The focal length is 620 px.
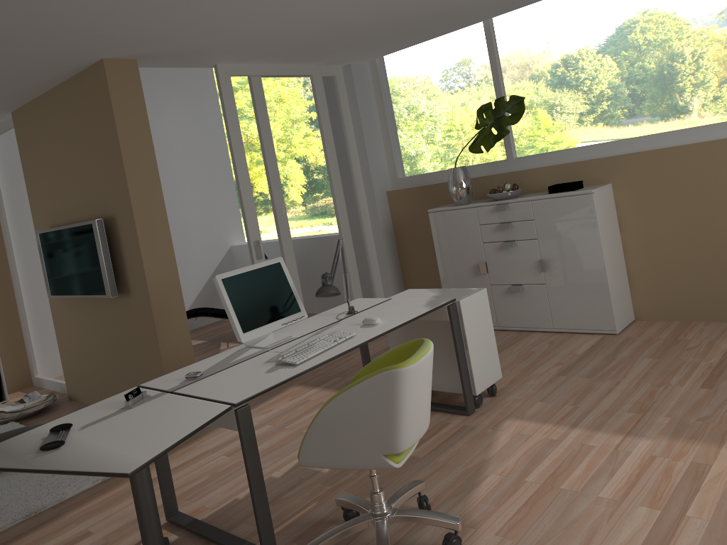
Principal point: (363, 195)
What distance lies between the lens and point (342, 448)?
236cm

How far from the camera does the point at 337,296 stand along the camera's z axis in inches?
231

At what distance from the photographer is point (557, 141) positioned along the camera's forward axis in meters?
5.22

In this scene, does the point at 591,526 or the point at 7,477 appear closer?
the point at 591,526

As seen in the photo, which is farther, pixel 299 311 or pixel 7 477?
pixel 7 477

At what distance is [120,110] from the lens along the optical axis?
4.37m

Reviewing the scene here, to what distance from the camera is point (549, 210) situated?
4831 mm

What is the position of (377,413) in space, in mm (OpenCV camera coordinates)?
(51, 799, 2288)

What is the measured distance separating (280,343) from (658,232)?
3017 millimetres

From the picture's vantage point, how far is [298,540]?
2.71 meters

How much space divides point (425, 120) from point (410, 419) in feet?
13.5

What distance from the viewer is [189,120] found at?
811 centimetres

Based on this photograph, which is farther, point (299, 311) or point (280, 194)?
point (280, 194)

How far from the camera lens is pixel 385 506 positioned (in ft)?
8.21

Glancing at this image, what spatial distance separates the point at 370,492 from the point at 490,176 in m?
3.52

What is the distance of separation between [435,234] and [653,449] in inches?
114

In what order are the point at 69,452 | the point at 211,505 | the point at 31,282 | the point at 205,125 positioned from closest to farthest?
the point at 69,452 < the point at 211,505 < the point at 31,282 < the point at 205,125

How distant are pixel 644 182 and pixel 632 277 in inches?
29.5

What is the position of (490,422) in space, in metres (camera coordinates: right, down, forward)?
(0.72, 1.28, 3.53)

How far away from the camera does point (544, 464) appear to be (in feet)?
9.72

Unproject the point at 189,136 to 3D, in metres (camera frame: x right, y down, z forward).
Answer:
(-2.25, -0.76, 8.07)

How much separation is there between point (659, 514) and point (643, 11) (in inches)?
139

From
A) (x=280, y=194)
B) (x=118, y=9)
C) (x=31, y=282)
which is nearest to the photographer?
(x=118, y=9)
